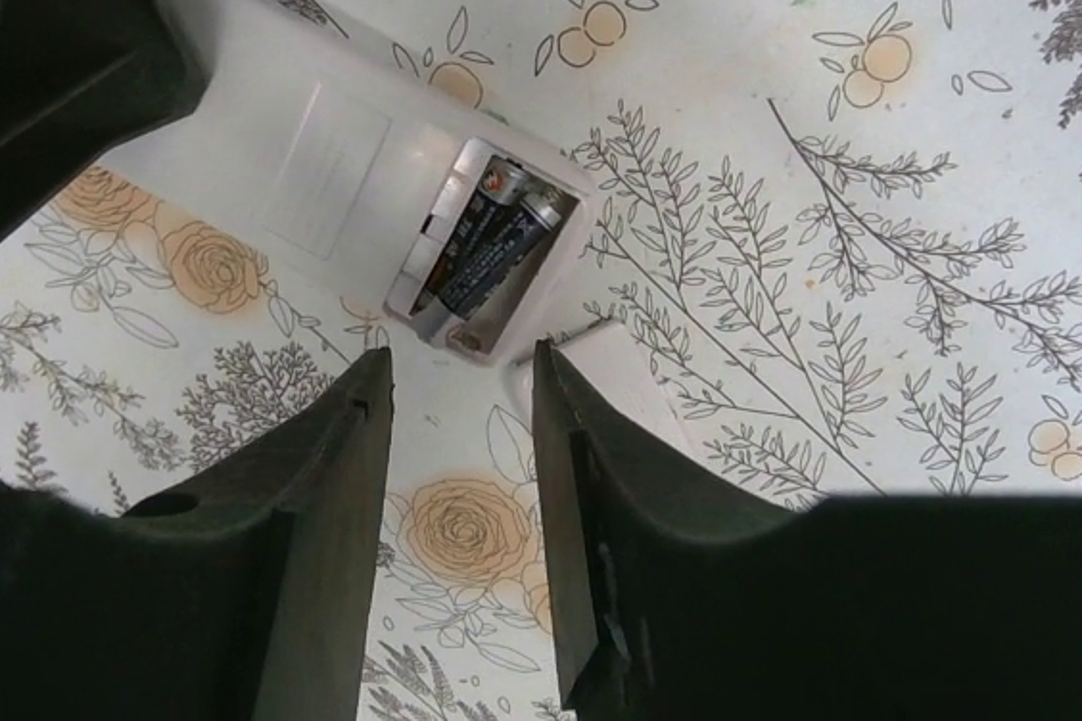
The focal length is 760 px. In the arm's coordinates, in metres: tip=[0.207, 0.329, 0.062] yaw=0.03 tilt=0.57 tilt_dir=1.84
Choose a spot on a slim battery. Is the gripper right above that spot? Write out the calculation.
Slim battery: pixel (499, 188)
Going straight down, the gripper lands at: (483, 309)
Offset right in the picture: about 0.003 m
Offset up in the picture: about 0.029 m
Picture right, in the arm's axes = (cos(yaw), sin(yaw)) = (cos(0.03), sin(0.03)) = (1.000, 0.030)
Picture up, in the arm's axes = (-sin(yaw), cos(yaw)) = (-0.030, 1.000)
Move = offset right * picture right + offset up * picture up = 0.003 * (1.000, 0.030) + 0.029 * (-0.030, 1.000) = (0.002, 0.029) m
Goal = tip + move = (0.207, 0.329) + (0.002, 0.029) = (0.209, 0.358) m
Distance to move = sqrt(0.002^2 + 0.029^2) = 0.029 m
Lined up (within 0.02 m)? 0.029 >= 0.02, so no
